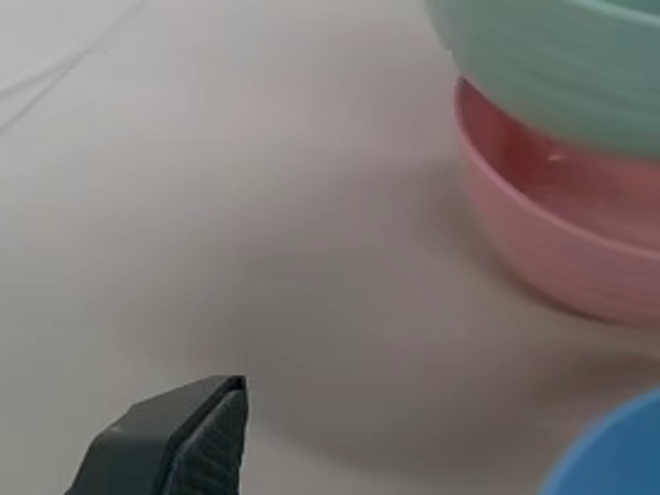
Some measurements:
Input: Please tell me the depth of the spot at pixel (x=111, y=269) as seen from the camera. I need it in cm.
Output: Its depth is about 31.2 cm.
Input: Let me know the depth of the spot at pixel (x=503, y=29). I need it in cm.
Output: About 23.7 cm.
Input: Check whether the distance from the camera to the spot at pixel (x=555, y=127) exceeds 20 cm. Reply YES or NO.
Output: YES
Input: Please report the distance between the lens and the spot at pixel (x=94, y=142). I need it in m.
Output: 0.361 m, roughly.
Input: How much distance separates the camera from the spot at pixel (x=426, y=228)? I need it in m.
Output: 0.321 m, roughly.
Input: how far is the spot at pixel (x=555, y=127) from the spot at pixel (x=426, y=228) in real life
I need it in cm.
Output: Around 7.7 cm, point to point.
